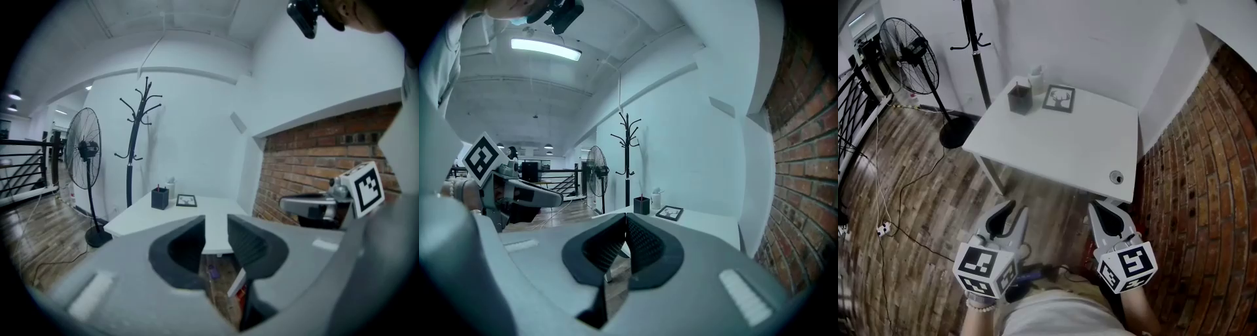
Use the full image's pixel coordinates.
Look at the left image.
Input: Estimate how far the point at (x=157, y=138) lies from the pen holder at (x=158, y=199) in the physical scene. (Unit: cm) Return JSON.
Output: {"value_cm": 66.8}
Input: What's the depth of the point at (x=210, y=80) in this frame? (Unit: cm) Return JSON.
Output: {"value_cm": 101.1}
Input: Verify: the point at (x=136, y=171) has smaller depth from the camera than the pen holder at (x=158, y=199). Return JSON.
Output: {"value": false}
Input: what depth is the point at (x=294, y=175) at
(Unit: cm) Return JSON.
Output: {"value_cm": 54.4}
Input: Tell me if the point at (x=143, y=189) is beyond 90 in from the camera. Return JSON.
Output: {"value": false}
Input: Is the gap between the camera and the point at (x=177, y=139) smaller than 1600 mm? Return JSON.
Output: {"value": true}
